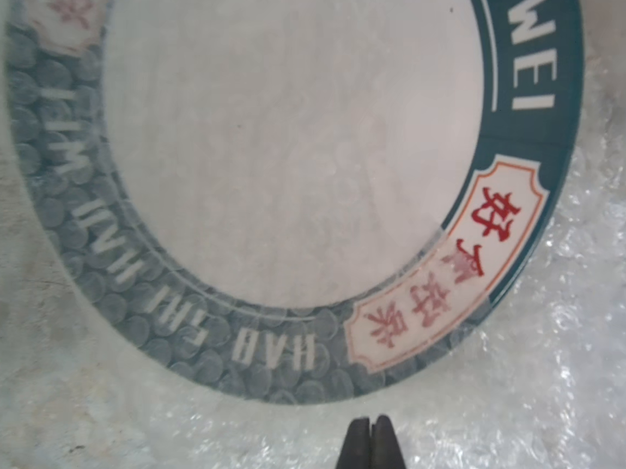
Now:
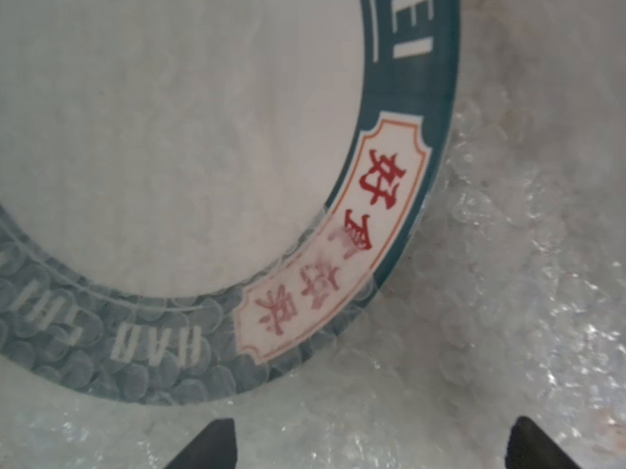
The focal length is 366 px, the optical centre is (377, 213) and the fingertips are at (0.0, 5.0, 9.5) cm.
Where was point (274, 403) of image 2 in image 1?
[384, 407]
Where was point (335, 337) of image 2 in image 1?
[450, 352]
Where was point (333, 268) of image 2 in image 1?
[444, 291]
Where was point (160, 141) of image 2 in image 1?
[291, 170]
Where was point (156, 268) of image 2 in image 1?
[278, 280]
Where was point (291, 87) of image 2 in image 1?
[413, 129]
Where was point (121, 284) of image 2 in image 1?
[246, 293]
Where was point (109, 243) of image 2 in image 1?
[237, 256]
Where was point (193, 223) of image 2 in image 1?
[314, 242]
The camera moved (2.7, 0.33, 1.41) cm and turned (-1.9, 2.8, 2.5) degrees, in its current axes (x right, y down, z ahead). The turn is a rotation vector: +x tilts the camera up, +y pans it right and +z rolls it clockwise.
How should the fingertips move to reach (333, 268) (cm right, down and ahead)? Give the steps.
Same point in image 1: (444, 291)
Lens distortion: small
Without the rotation = (444, 291) rotated by (1.9, -2.8, -2.5) degrees = (428, 275)
Disparity in x = 428 − 333 = 95 px
Pixels from centre = 428 − 377 = 51 px
Depth = (focal length × move right − pixels from centre × move ahead) / disparity = (366 × 2.7 − 51 × 1.41) / 95 = (988.2 − 71.91) / 95 = 916.29 / 95 = 9.6 cm
Right of the camera = (x − centre x) × depth / focal length = (333 − 377) × 9.6 / 366 = -1.2 cm
Down from the camera = (y − centre y) × depth / focal length = (268 − 213) × 9.6 / 366 = 1.4 cm
Offset = (right, down, depth) − fingertips = (-1.2, 1.4, 9.6) − (0.0, 5.0, 9.5) = (-1.2, -3.6, 0.1) cm
Is that point where the fingertips would close? no
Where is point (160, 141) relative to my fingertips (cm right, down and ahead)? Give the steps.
Same point in image 1: (291, 170)
Lens distortion: small
Without the rotation = (291, 170) rotated by (1.9, -2.8, -2.5) degrees = (269, 161)
Disparity in x = 269 − 160 = 109 px
Pixels from centre = 269 − 377 = -108 px
Depth = (focal length × move right − pixels from centre × move ahead) / disparity = (366 × 2.7 − (-108) × 1.41) / 109 = (988.2 − (-152.28)) / 109 = 1140.48 / 109 = 10.5 cm
Right of the camera ≈ -6.2 cm
Down from the camera ≈ -1.9 cm
Offset = (right, down, depth) − fingertips = (-6.2, -1.9, 10.5) − (0.0, 5.0, 9.5) = (-6.2, -6.9, 1.0) cm
Is that point where the fingertips would close? no
